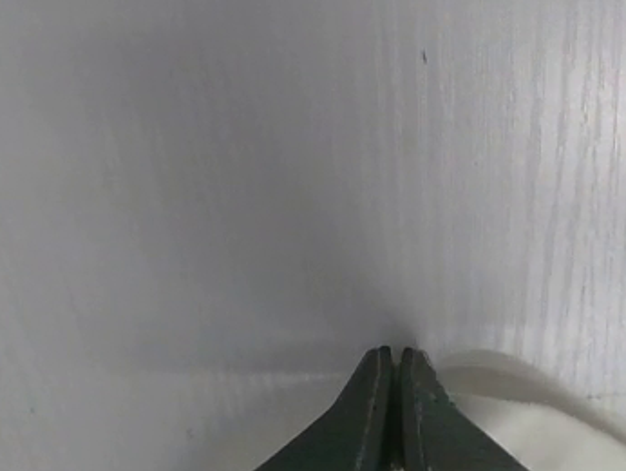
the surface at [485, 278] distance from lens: 14.2 cm
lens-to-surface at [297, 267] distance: 14.7 cm
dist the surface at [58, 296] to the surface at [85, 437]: 3.6 cm
